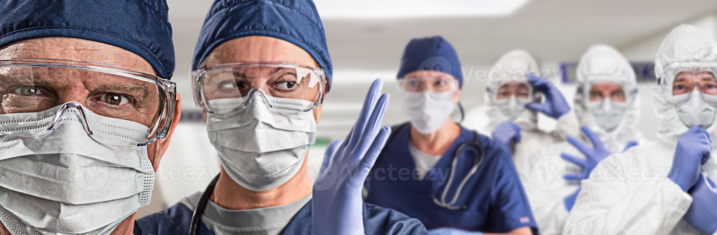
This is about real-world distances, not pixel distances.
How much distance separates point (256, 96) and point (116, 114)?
1.12ft

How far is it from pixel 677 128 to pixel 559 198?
127 cm

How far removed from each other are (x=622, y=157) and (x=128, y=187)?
1.76 m

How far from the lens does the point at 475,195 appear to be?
2155 mm

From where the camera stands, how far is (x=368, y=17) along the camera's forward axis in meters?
2.84

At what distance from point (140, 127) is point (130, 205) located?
0.16 m

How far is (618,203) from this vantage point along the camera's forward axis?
182 centimetres

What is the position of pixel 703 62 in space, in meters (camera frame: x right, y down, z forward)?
(1.22, -0.20, 1.84)

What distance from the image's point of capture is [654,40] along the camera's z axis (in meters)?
2.94

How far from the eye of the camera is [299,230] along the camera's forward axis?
1389 mm

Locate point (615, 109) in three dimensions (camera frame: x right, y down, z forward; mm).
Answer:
(1405, -46, 2830)

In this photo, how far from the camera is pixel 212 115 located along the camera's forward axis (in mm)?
1346

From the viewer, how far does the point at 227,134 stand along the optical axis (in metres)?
1.32

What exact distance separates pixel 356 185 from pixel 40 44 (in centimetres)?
67

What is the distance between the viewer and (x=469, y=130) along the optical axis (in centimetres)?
234

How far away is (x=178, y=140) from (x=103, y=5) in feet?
3.25

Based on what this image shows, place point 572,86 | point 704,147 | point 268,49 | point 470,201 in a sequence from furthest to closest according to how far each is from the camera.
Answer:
point 572,86, point 470,201, point 704,147, point 268,49

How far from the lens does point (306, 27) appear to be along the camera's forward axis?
1406 mm

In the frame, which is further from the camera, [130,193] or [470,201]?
[470,201]

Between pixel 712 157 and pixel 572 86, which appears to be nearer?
pixel 712 157

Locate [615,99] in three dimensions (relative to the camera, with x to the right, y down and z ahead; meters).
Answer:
(1.41, -0.10, 2.85)

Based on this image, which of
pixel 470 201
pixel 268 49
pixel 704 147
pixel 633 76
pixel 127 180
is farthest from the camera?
pixel 633 76

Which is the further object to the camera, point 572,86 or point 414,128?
point 572,86
